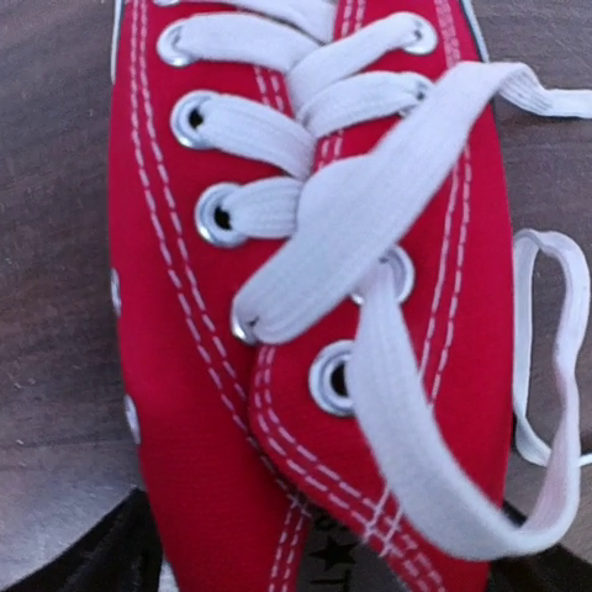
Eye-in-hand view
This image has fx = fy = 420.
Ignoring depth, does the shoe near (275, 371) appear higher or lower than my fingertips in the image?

higher

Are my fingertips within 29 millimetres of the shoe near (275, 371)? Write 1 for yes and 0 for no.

0

